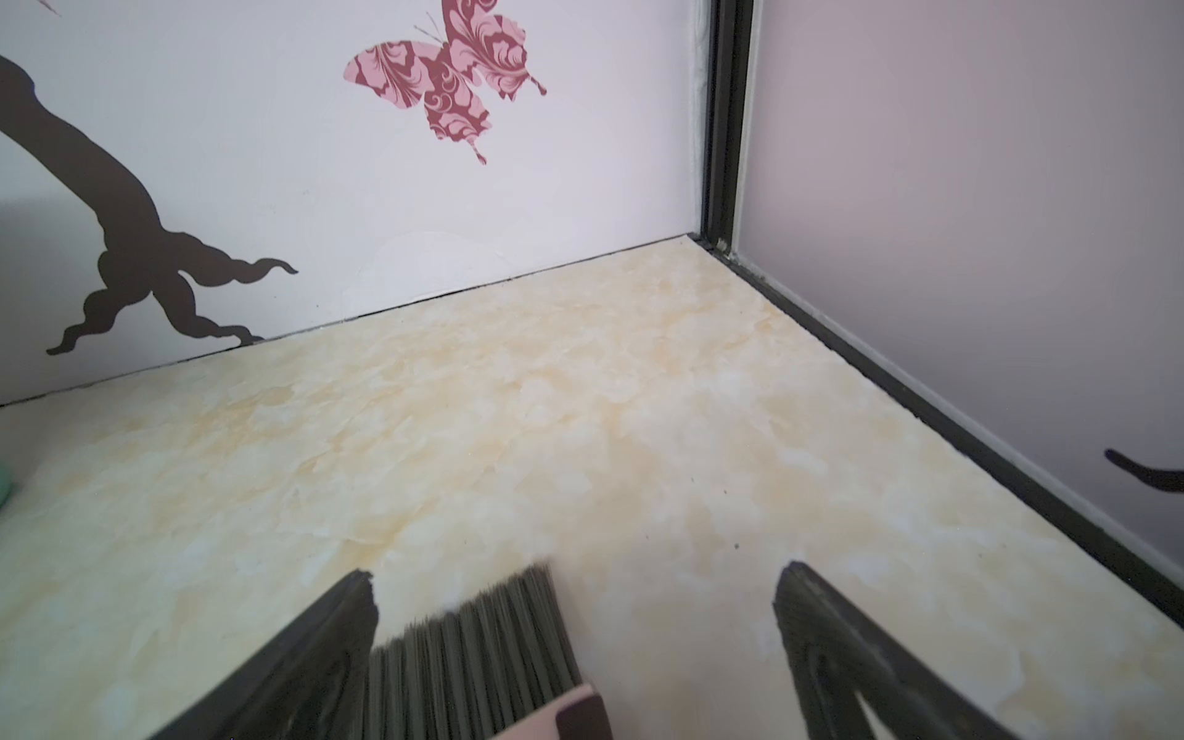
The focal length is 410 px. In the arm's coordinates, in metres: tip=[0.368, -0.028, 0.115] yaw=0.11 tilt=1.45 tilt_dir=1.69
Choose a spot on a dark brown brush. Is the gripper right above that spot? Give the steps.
Dark brown brush: pixel (475, 666)
Spot straight below the gripper: below the image
Error right in the image ≈ -0.054 m
Error up in the image ≈ 0.024 m
Image right, in the arm's axes = (cos(yaw), sin(yaw)) = (cos(0.11), sin(0.11)) = (0.994, 0.110)
Image up, in the arm's axes = (-sin(yaw), cos(yaw)) = (-0.110, 0.994)
Move = error right * image right + error up * image up = -0.054 * (0.994, 0.110) + 0.024 * (-0.110, 0.994) = (-0.056, 0.018) m
Goal = tip + move = (0.368, -0.028) + (-0.056, 0.018) = (0.312, -0.010) m
Length of the move = sqrt((-0.056)^2 + 0.018^2) = 0.059 m
Lined up (within 0.02 m)? 0.059 >= 0.02, so no
